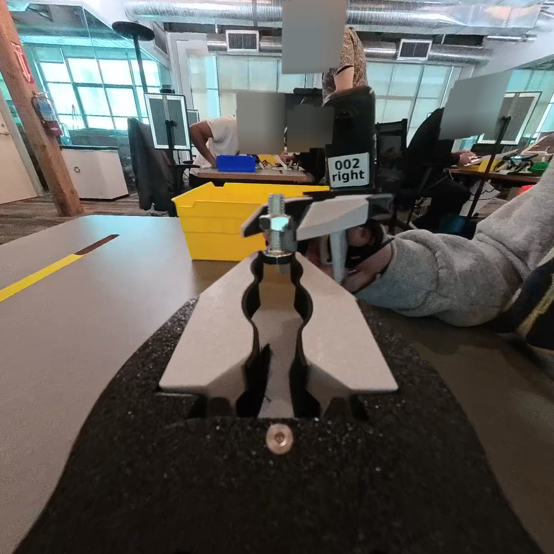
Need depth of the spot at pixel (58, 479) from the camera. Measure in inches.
5.4 inches

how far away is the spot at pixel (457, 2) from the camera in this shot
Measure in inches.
133.5 inches

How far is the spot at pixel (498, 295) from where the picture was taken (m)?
0.254 meters

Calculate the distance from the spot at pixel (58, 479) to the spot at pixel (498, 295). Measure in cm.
40.1 centimeters

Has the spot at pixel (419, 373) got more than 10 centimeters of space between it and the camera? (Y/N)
N

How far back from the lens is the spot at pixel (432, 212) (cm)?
245.7 centimeters

